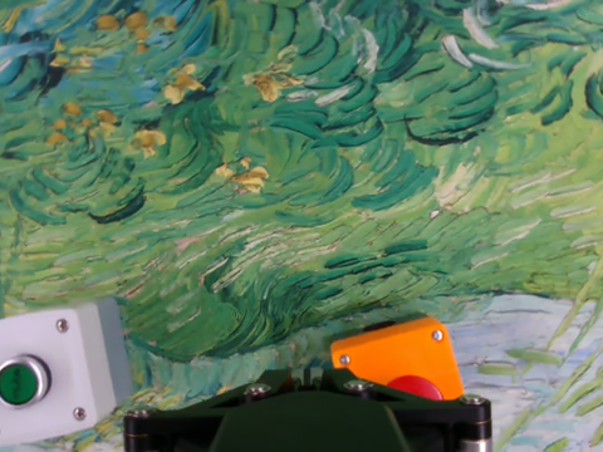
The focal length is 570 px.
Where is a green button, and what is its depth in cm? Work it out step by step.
Position in the image: (40, 372)
Edge pixels: (17, 356), (25, 406)
Apparent size = sqrt((25 - 17)^2 + (406 - 356)^2) = 51 px
Real size: about 2.9 cm
Depth = focal length * real size / apparent size = 570 * 2.9 / 51 = 32.4 cm
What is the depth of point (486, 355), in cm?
41.0
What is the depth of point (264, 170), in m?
0.413
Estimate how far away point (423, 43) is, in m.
0.413
